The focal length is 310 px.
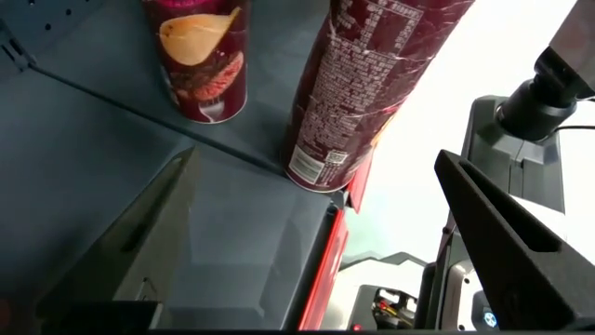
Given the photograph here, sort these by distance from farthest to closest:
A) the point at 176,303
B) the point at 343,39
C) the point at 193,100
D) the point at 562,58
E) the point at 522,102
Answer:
the point at 522,102 > the point at 562,58 > the point at 193,100 > the point at 176,303 > the point at 343,39

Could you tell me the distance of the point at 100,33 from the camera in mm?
299

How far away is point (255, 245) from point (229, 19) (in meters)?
0.153

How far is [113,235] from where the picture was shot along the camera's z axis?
8.1 cm

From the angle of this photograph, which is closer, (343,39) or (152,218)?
(152,218)

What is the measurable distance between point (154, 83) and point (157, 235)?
237 millimetres

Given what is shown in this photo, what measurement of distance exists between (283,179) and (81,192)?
15.0cm

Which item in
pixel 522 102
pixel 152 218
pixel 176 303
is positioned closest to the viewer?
pixel 152 218

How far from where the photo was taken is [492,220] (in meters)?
0.092

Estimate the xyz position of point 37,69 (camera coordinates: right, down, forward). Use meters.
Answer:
(-0.229, -0.093, 0.268)

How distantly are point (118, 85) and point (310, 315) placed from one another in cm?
25.2

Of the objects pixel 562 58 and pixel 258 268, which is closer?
pixel 258 268

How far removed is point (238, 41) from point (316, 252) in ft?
0.532

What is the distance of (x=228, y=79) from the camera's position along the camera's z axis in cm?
23.2

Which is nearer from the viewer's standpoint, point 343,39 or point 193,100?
point 343,39

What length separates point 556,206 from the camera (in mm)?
461

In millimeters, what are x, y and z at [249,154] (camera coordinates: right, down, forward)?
(-41, -17, 260)

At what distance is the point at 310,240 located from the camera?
0.232 m

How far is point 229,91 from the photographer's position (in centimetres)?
24.4

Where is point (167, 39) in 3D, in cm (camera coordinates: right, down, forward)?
(-8.3, -8.6, 19.3)

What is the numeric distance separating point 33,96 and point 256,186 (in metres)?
0.203

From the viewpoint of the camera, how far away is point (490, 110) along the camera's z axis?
0.540 meters

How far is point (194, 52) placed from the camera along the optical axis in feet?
0.659
